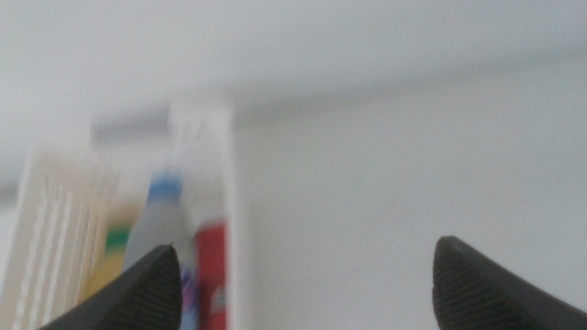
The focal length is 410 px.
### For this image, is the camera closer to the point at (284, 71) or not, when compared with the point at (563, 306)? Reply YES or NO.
NO

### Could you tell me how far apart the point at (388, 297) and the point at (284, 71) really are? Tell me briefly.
0.278 m or so.

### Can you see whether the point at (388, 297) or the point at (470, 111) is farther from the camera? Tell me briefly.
The point at (470, 111), by depth.

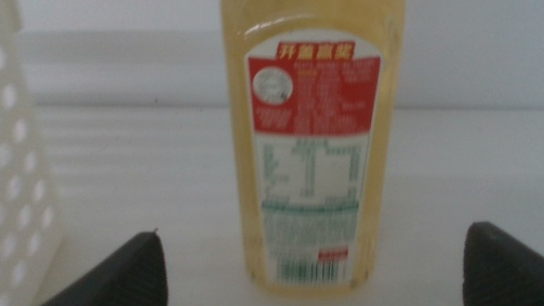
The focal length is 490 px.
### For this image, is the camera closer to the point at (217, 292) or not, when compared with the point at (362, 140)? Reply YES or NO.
NO

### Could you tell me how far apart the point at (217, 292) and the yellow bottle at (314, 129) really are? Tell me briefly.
0.108 m or so.

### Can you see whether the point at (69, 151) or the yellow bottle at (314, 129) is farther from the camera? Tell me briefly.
The point at (69, 151), by depth.

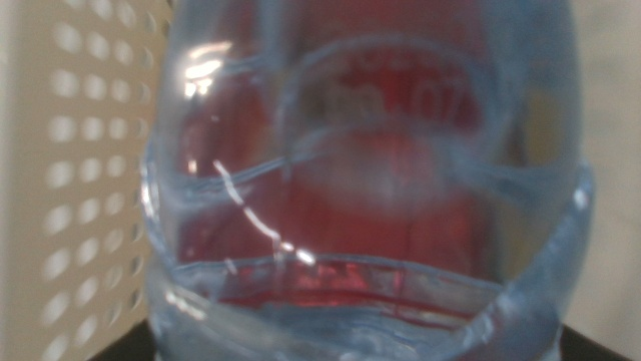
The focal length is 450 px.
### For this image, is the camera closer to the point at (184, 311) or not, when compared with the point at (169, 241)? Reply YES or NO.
YES

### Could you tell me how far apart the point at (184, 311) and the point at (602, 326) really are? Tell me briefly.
0.263 m or so.

